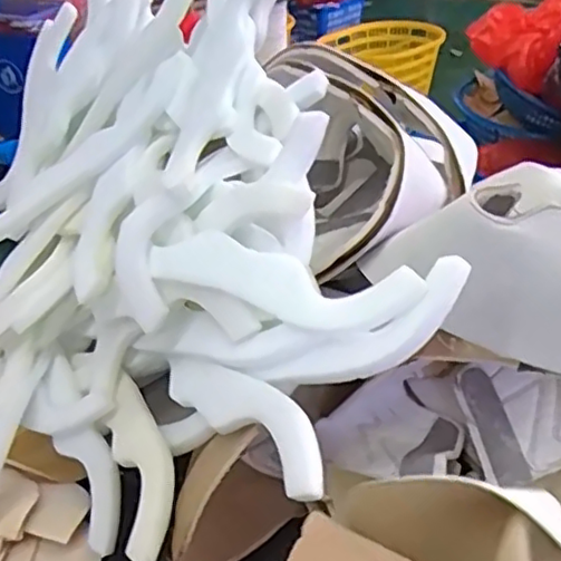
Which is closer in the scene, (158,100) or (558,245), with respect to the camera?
(558,245)

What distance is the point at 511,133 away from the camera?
1.848 m

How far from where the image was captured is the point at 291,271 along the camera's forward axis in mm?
333

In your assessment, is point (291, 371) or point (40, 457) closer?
point (291, 371)

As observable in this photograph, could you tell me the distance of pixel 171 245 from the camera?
368 millimetres

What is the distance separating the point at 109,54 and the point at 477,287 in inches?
11.55

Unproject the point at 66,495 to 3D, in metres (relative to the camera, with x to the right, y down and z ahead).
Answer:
(-0.136, 0.136, 0.423)

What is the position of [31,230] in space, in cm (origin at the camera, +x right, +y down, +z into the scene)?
(-16.2, -3.3, 44.0)

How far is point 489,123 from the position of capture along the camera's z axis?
193.3cm

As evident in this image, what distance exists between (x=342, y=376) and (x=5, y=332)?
0.225m

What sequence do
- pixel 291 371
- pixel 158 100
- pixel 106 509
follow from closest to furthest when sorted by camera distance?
pixel 291 371
pixel 106 509
pixel 158 100

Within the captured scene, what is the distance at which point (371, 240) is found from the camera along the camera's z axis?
0.388m

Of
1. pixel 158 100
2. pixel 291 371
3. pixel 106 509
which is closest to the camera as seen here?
pixel 291 371

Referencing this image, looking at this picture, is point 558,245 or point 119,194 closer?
point 558,245

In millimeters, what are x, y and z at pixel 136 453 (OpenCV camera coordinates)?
(-79, 94, 367)

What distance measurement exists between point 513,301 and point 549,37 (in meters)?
1.441

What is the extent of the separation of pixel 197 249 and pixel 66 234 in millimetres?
126

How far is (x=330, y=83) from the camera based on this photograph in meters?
0.407

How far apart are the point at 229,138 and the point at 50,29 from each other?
0.226 m

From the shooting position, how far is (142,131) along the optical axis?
0.434m

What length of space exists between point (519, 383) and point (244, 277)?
0.188 meters

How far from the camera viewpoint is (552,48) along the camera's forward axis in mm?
1560

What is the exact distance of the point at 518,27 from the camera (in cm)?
169.4
